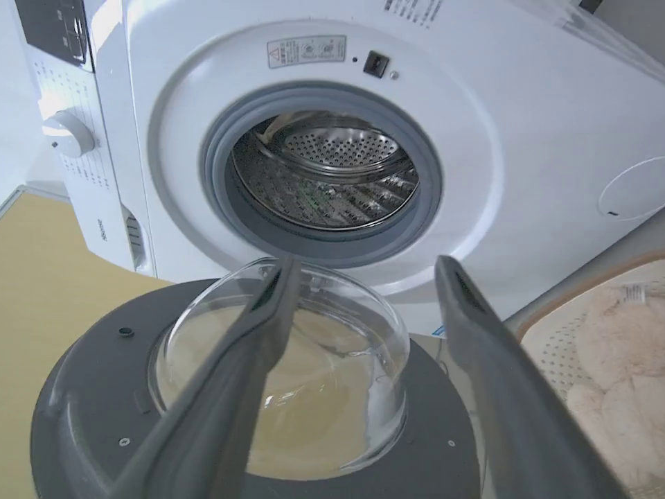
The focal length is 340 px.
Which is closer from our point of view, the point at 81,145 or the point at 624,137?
the point at 624,137

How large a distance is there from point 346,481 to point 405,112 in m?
0.379

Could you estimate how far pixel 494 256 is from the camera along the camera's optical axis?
0.542 metres

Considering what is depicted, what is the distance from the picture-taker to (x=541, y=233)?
1.617 ft

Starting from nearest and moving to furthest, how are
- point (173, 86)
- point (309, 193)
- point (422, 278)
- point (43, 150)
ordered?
1. point (173, 86)
2. point (422, 278)
3. point (309, 193)
4. point (43, 150)

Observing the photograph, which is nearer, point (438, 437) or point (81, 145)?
point (438, 437)

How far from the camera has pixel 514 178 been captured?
41.7 centimetres

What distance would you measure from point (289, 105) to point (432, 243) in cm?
31.5

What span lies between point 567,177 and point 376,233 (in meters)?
0.315

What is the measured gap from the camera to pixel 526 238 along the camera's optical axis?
1.650ft

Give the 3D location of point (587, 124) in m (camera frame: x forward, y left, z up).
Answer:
(0.348, -0.280, 0.138)

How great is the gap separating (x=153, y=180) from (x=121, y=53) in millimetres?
168

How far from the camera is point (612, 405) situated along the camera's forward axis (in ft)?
1.185

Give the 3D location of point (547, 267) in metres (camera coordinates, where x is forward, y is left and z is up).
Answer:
(0.557, -0.369, -0.030)

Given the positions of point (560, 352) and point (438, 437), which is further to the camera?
point (560, 352)

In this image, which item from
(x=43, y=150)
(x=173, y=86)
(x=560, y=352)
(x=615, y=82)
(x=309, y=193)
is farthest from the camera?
(x=43, y=150)

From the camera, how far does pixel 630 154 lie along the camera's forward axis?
37.2 centimetres

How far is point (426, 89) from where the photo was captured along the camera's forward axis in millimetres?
356

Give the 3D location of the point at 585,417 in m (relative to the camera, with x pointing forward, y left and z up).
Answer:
(0.406, -0.324, -0.217)

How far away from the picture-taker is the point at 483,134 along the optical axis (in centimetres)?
38.9

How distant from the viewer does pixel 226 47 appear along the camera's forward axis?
343 millimetres

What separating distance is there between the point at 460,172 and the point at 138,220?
19.77 inches

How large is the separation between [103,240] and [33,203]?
29.24 inches
